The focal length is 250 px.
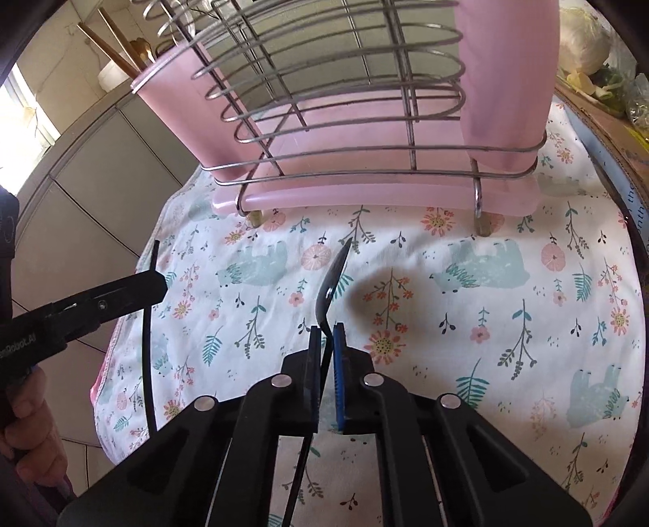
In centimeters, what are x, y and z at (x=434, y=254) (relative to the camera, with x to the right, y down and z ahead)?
(7.1, -0.9, 15.2)

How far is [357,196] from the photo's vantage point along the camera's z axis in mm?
159

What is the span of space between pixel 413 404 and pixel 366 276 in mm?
97

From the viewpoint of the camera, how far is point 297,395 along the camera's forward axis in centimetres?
7.6

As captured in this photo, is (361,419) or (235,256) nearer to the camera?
(361,419)

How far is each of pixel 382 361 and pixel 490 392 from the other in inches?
2.64

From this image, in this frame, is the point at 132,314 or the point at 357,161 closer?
the point at 357,161

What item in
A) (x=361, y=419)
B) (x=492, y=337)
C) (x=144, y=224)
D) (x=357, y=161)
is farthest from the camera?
(x=144, y=224)

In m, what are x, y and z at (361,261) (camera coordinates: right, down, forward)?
(0.024, -0.004, 0.167)

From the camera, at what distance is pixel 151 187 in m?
0.743

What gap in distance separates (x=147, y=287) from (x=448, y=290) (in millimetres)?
173

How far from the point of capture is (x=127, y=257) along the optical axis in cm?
68.0

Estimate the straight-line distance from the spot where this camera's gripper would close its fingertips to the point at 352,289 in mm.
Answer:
40

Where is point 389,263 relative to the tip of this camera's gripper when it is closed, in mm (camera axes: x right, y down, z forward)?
(40, -40, 30)

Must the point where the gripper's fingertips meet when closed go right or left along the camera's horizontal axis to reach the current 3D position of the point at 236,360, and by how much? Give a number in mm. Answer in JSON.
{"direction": "left", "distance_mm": 65}

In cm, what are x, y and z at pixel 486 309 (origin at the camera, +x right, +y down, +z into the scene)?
(9.3, 2.4, 12.3)

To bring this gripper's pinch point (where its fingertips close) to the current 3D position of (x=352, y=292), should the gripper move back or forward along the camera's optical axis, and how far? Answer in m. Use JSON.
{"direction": "forward", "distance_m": 0.027}

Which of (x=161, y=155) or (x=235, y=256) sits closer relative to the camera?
(x=235, y=256)

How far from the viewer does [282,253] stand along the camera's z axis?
7.51 inches

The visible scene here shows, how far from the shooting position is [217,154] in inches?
6.85

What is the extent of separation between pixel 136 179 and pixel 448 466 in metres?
1.032

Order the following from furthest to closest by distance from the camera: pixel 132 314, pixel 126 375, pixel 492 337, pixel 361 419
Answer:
pixel 132 314
pixel 126 375
pixel 492 337
pixel 361 419

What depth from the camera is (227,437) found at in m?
0.064

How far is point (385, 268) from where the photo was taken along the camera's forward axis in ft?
0.520

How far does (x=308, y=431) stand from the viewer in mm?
67

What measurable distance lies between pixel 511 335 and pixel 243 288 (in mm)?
190

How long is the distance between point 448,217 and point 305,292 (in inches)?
4.53
